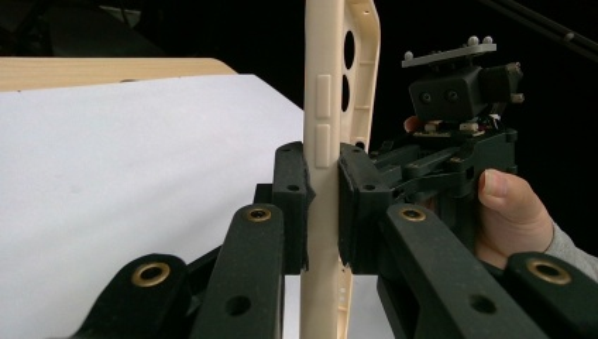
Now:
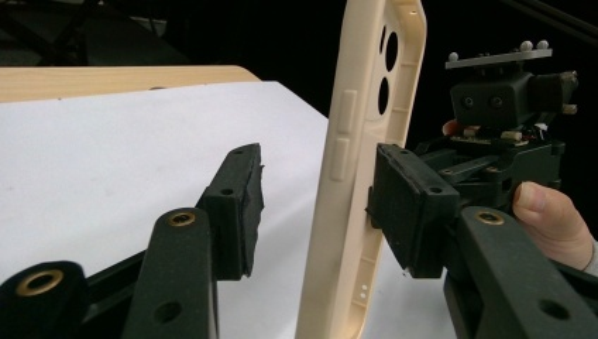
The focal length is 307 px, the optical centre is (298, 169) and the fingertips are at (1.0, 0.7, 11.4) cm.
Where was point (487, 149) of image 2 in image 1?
[448, 141]
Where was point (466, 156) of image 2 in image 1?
[429, 149]
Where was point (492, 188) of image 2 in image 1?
[457, 178]
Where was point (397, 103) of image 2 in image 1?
[358, 101]
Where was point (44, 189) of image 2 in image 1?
[2, 187]
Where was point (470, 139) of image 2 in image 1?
[431, 133]
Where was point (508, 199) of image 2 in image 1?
[472, 188]
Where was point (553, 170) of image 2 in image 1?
[509, 156]
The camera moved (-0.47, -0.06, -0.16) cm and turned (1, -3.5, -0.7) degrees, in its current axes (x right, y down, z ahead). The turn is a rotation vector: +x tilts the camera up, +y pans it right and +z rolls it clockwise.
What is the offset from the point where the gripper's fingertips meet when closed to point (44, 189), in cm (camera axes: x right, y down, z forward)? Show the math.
Match in image 1: (2, 187)
Lens distortion: small
Without the rotation = (2, 187) rotated by (-1, 3.5, 0.7) degrees = (36, 188)
Shift in x = 36 - 44 = -8 px, too small to triangulate
Estimated depth: about 24.3 cm
Right of the camera: about -20.4 cm
Down from the camera: about 1.6 cm
Offset = (right, down, depth) - fingertips = (-20.4, 1.6, 24.3) - (1.0, 0.7, 11.4) = (-21.4, 0.9, 12.9) cm
Between the fingers? no
